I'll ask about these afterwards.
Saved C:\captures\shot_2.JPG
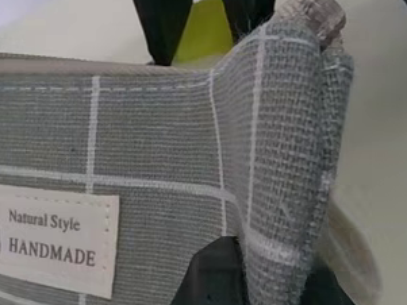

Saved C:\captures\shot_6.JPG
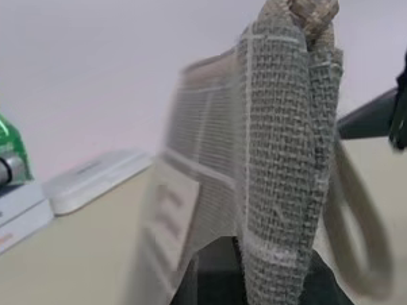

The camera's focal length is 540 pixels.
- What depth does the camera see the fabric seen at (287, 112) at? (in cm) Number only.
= 7.1
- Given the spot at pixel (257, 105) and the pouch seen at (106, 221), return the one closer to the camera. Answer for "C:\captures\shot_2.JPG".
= spot at pixel (257, 105)
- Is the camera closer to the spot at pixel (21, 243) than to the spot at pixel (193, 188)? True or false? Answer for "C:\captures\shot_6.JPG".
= false
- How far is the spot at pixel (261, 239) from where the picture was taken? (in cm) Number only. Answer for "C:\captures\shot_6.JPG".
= 6.7
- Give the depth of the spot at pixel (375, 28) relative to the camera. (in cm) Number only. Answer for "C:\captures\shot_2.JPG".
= 27.8
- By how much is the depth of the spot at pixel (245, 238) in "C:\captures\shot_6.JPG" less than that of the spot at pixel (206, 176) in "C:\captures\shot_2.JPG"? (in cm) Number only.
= 3.9
